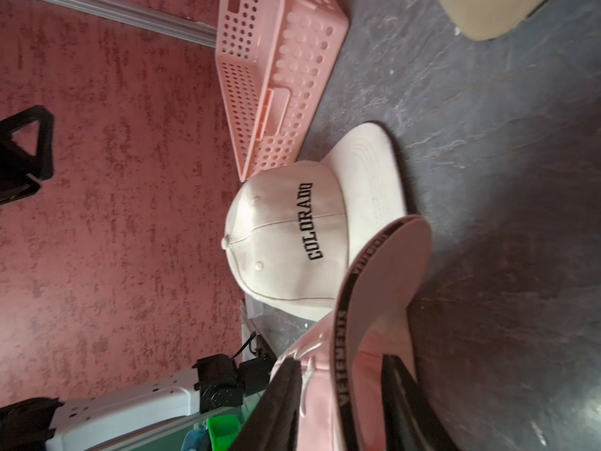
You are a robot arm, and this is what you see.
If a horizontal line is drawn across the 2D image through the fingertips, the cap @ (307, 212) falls above it.
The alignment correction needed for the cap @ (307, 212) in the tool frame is 3.6 centimetres left and 3.3 centimetres down.
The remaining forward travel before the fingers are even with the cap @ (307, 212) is 20.4 centimetres.
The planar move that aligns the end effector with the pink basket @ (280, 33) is 5.9 centimetres left and 12.8 centimetres up.
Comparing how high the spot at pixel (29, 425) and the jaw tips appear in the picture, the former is lower.
